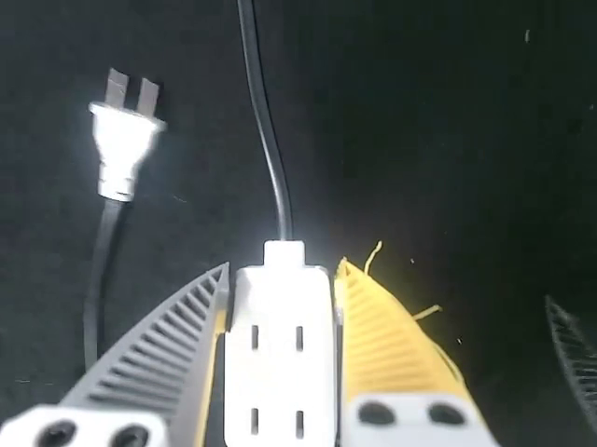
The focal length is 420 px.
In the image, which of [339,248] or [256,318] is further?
[339,248]

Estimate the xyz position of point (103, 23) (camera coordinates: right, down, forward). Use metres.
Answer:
(-0.074, -0.078, 0.170)

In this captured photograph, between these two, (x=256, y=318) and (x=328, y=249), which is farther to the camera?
(x=328, y=249)

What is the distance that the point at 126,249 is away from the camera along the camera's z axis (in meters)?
0.20

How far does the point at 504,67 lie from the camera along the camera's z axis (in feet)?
0.58

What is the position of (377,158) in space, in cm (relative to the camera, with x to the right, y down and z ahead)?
(4.0, -2.6, 18.9)

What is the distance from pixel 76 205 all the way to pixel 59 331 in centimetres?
7.2

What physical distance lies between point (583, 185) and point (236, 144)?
0.16m

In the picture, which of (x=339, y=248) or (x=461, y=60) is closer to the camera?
(x=461, y=60)

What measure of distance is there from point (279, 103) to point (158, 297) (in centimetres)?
11.1

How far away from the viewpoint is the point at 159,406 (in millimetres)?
78

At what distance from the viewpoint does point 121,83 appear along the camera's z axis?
0.577 feet

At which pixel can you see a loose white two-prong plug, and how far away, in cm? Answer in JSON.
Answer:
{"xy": [126, 140], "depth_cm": 18.0}

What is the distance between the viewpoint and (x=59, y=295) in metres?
0.21

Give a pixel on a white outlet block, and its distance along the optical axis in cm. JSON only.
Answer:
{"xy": [281, 354], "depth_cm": 11.8}

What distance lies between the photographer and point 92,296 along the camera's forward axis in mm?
208

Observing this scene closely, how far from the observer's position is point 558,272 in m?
0.21

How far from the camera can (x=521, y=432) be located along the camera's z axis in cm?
24.5
